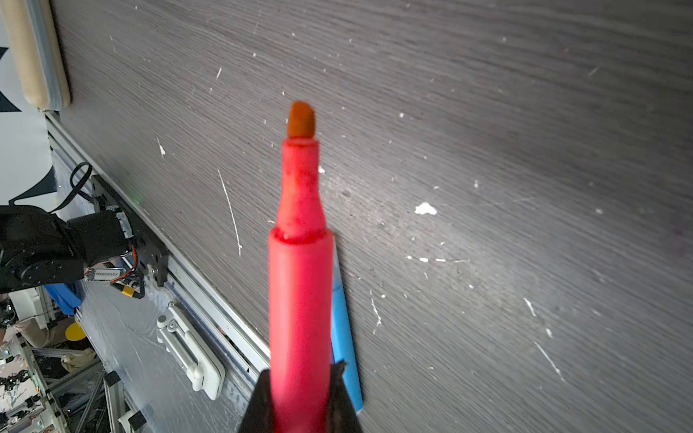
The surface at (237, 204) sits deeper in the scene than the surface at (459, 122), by 100 mm.
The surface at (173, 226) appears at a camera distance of 324 mm.
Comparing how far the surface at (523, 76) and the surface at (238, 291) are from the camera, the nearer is the surface at (523, 76).
